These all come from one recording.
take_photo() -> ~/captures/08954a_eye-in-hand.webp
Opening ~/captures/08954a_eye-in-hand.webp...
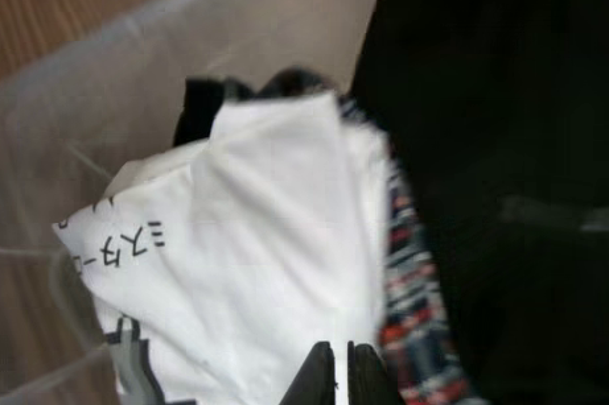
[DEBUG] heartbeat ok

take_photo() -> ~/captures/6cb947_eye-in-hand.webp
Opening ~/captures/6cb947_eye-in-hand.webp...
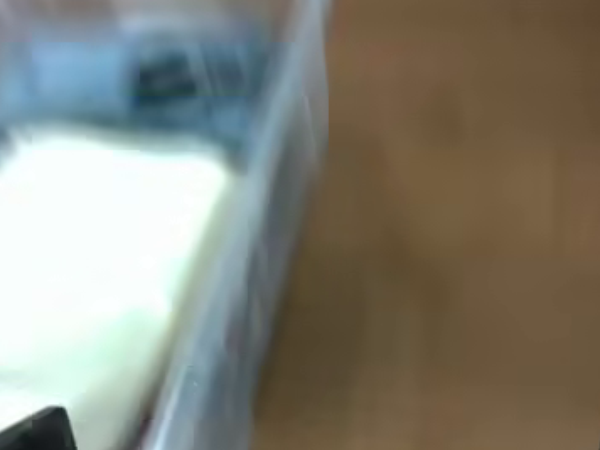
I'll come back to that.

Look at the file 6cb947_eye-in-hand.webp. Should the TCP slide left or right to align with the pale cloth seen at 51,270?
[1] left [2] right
[1]
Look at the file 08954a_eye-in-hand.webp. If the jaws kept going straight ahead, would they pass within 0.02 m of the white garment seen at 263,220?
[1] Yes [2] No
[2]
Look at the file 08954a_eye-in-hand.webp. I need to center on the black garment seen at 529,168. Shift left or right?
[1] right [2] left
[1]
